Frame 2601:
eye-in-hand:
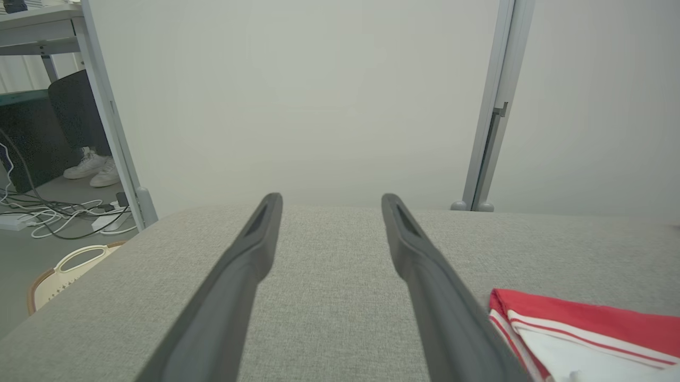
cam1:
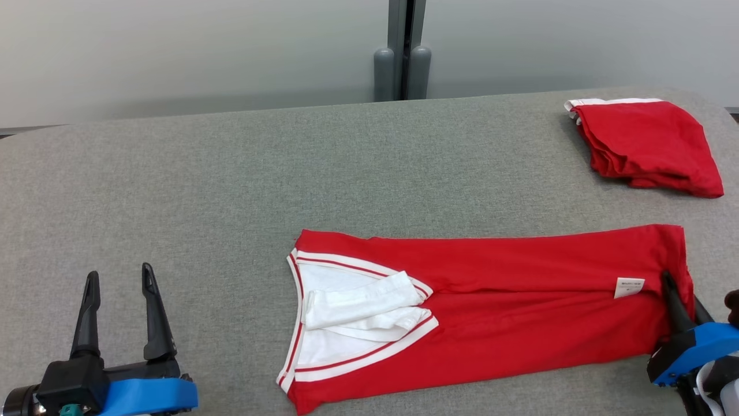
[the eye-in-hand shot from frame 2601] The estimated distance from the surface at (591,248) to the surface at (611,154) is 492 mm.
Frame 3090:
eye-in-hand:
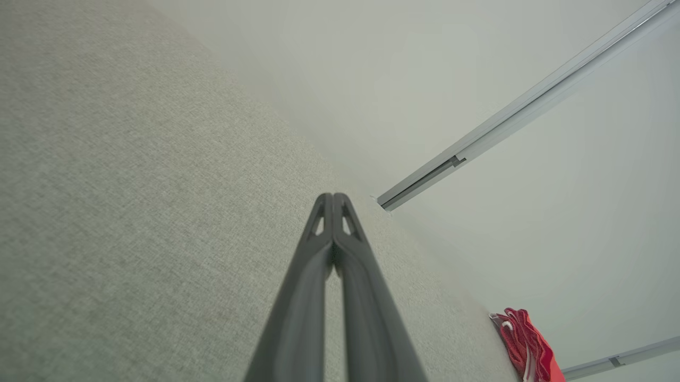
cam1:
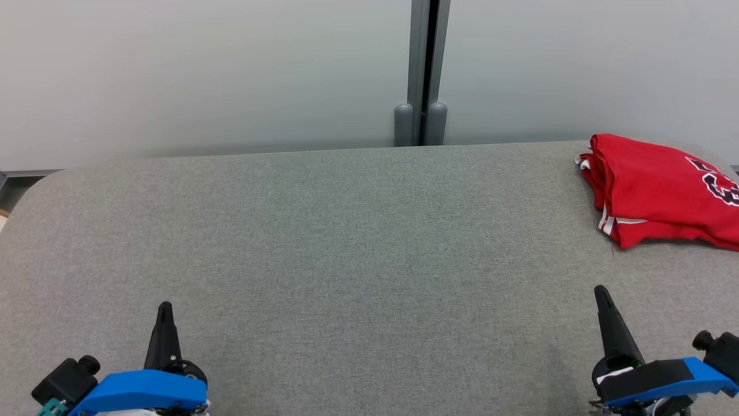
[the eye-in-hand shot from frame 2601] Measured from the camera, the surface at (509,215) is 415 mm away.
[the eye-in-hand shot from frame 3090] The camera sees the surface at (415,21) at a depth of 571 mm.
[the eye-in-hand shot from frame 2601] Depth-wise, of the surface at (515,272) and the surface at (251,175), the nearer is the surface at (515,272).
